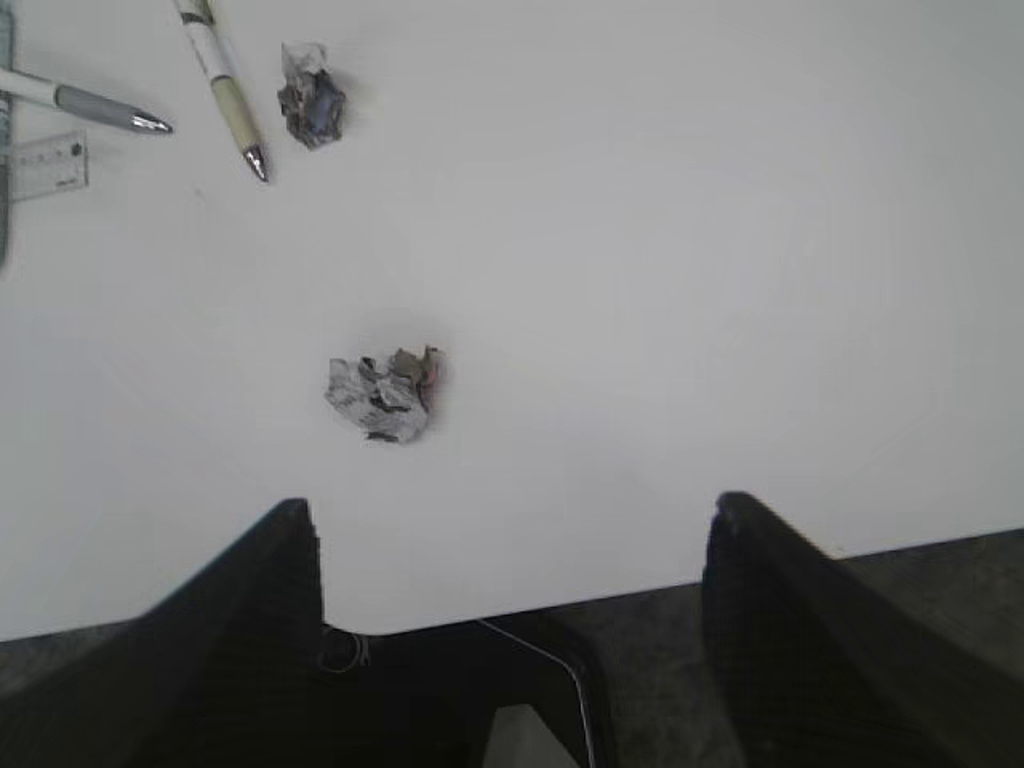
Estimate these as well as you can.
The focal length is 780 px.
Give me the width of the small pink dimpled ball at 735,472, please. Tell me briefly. I don't see a small pink dimpled ball.
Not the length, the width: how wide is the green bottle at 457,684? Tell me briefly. The camera can't see the green bottle from here.
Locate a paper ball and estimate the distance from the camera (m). 383,396, 0.336 m
